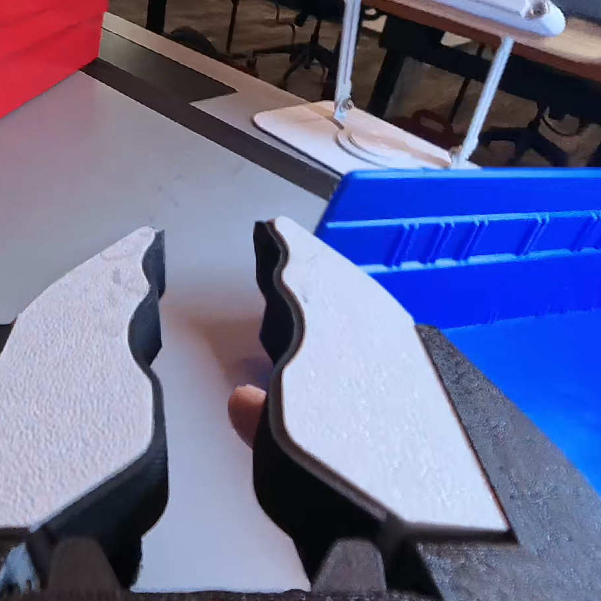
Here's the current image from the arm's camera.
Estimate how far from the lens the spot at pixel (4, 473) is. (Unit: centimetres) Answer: Approximately 6.5 centimetres.
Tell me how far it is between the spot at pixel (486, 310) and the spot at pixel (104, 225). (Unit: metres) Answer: Approximately 0.245 metres.
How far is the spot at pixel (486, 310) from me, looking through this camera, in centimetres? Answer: Approximately 34.9 centimetres.
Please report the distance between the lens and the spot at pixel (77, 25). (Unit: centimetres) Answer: Approximately 47.0 centimetres.
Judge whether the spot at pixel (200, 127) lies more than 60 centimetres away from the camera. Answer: No.
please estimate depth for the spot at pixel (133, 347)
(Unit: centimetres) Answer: Approximately 8.7 centimetres.
